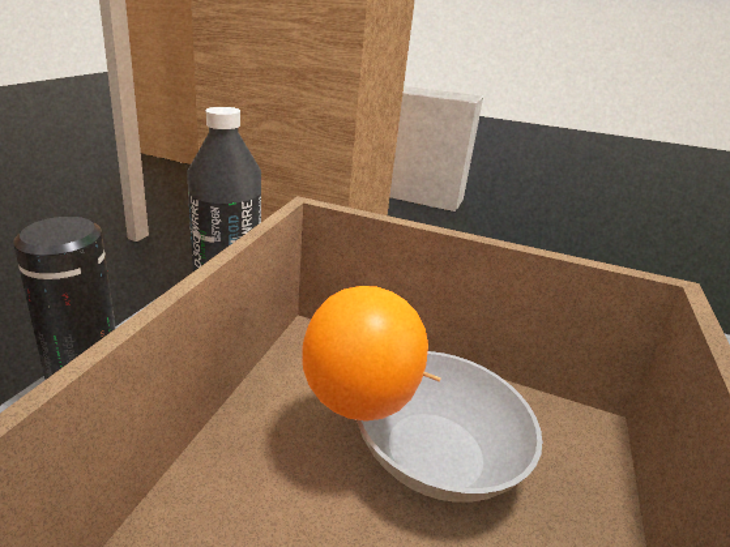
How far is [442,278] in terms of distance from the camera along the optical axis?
0.413 meters

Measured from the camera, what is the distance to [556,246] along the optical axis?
7.313ft

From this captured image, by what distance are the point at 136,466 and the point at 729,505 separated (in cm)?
29.1

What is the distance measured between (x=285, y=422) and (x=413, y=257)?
16.1 centimetres

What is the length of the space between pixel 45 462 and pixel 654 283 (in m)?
0.375

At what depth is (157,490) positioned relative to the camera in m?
0.307

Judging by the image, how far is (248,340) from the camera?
0.387 m

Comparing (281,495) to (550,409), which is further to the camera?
(550,409)

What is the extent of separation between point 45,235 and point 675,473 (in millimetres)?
398

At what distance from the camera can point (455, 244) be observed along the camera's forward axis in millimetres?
396

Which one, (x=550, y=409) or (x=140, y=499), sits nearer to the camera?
(x=140, y=499)

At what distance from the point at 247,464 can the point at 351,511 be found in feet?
0.239

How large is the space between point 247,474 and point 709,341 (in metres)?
0.282

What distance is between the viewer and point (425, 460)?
35.1 cm

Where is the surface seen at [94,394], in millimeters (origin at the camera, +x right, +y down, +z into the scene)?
(-131, 59, 233)

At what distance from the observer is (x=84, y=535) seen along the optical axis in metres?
0.255

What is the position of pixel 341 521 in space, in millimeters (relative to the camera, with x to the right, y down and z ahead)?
(-15, 146, 309)

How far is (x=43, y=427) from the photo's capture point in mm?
208

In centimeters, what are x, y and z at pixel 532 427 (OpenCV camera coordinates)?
(10.4, 9.7, 34.2)

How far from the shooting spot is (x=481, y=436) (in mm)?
370
